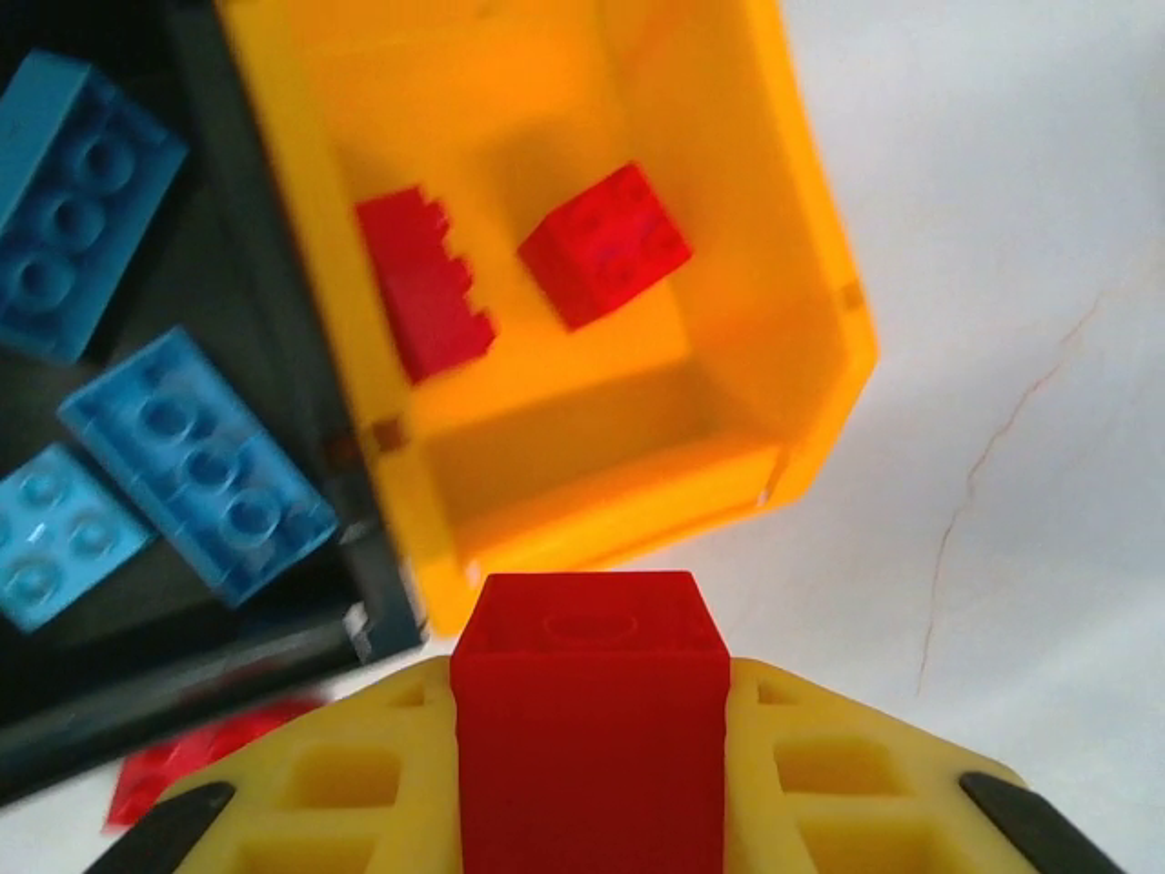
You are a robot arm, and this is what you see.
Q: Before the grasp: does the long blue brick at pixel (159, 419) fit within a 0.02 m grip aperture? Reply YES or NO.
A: NO.
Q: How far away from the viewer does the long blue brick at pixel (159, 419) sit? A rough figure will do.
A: It's about 7 in away.
